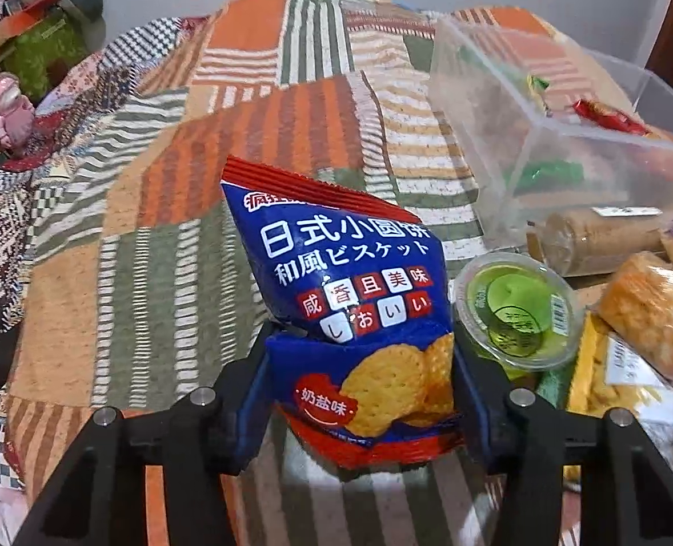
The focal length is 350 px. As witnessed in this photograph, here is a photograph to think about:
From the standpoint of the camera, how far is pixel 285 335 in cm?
10.0

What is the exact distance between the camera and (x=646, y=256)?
97mm

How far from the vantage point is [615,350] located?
0.330ft

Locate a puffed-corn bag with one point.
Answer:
(667,322)

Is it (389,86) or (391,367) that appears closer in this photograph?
(391,367)

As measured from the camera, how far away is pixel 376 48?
421 millimetres

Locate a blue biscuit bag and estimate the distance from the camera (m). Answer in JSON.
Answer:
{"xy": [347, 282], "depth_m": 0.094}

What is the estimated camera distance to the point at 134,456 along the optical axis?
2.59 inches

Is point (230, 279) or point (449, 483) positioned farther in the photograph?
point (230, 279)

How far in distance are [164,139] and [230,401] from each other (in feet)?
1.001

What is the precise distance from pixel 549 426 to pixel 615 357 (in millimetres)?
68

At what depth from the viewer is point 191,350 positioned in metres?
0.186

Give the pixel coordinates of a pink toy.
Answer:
[10, 111]

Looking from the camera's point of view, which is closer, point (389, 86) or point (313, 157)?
point (313, 157)

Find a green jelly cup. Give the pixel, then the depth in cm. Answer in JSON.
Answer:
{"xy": [516, 311], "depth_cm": 12.1}

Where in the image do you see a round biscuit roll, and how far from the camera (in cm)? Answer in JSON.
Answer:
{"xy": [599, 237], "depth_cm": 13.7}

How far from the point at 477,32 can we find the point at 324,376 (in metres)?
0.262

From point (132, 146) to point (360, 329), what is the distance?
1.147 feet

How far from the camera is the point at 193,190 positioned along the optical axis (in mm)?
230

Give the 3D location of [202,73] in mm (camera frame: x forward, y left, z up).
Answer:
(406, 193, 271)

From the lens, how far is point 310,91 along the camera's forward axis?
0.917ft

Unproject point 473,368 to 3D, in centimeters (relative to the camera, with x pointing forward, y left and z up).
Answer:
(8.9, -3.7, -2.7)

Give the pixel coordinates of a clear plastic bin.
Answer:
(564, 128)
